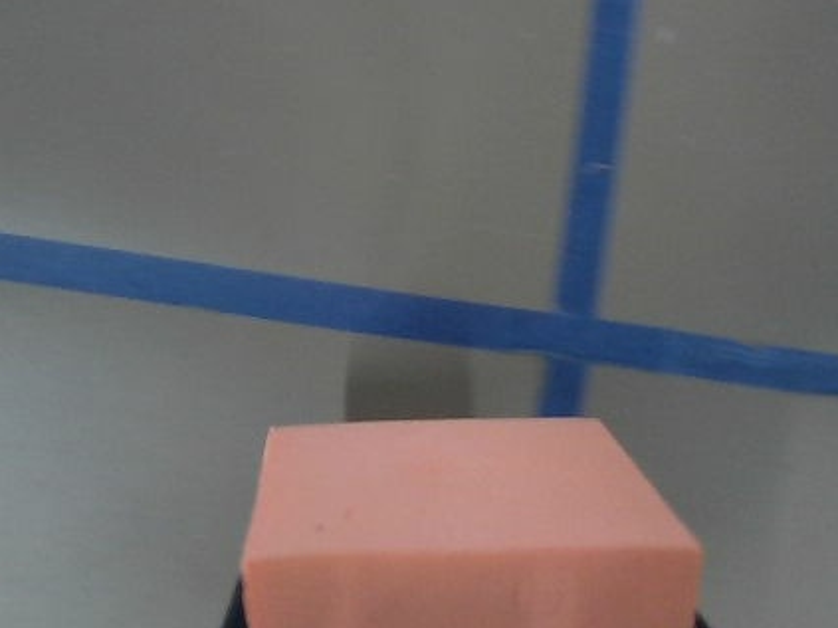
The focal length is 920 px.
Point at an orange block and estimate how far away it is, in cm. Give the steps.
Location: (468, 587)
Edge pixels: (244, 587), (698, 587)
Apparent span = 698 - 244 = 454 px
Real span ≈ 5.8 cm
Distance = focal length × real span / apparent span = 920 × 5.8 / 454 = 11.8 cm
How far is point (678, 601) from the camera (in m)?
0.118
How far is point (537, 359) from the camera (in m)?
0.200
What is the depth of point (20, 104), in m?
0.194
